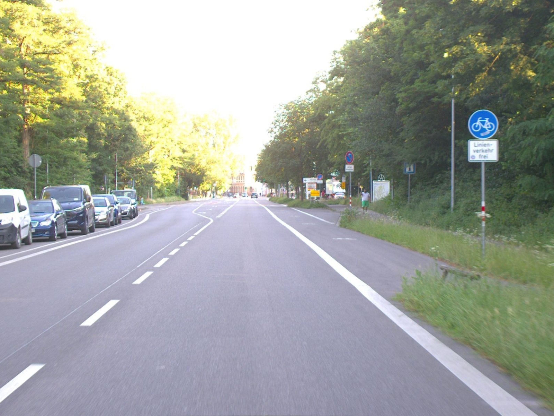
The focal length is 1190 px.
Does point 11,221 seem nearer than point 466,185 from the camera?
Yes

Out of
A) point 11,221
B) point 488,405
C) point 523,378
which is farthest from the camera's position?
point 11,221

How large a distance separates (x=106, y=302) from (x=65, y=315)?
1642mm

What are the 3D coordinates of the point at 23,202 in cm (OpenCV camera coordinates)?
(-787, -16, 3670)

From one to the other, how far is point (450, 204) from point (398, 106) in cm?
1360

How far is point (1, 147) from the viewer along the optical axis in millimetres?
66331

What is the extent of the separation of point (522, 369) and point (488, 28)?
31.5 meters

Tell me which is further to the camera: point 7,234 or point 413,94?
point 413,94

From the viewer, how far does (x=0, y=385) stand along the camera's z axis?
28.7 feet

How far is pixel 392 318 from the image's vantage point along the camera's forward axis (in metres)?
13.7

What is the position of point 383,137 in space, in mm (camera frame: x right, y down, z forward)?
(6929, -4572, 77398)

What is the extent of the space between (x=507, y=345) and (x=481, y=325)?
1275 mm

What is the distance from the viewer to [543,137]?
39901 millimetres

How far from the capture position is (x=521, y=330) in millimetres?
10138

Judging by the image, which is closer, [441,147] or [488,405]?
[488,405]

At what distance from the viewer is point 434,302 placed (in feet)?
47.0

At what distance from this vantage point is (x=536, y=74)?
40007 mm

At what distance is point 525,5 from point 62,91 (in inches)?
1659

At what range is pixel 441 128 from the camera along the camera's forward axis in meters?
60.6

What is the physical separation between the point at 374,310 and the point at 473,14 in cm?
2820

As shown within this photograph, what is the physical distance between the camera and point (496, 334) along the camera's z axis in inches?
419

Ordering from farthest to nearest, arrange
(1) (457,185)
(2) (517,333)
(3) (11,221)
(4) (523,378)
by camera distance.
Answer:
(1) (457,185), (3) (11,221), (2) (517,333), (4) (523,378)

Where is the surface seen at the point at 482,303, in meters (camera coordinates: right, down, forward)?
(2.11, 0.98, 12.24)
